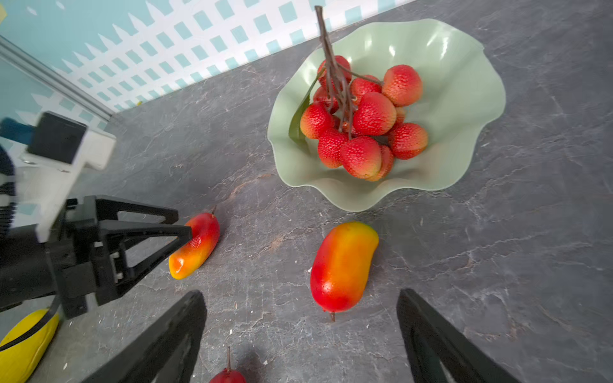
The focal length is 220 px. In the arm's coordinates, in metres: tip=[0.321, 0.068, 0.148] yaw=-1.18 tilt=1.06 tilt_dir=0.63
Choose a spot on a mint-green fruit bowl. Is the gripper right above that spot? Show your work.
Mint-green fruit bowl: pixel (464, 66)
Going straight down, the gripper lands at: (356, 312)
Offset right in the image ≈ 0.139 m
Offset up in the image ≈ 0.185 m
Image right, in the arm's axes = (cos(yaw), sin(yaw)) = (cos(-1.18), sin(-1.18)) = (0.381, -0.925)
Image up, in the arm's axes = (-sin(yaw), cos(yaw)) = (0.925, 0.381)
Move = offset right × image right + offset up × image up = 0.139 × (0.381, -0.925) + 0.185 × (0.925, 0.381) = (0.224, -0.058) m
Goal = tip + move = (0.321, 0.068) + (0.224, -0.058) = (0.545, 0.010) m
Length of the move = √(0.224² + (-0.058)²) = 0.231 m
Lined up (within 0.02 m)? 0.231 ≥ 0.02, so no
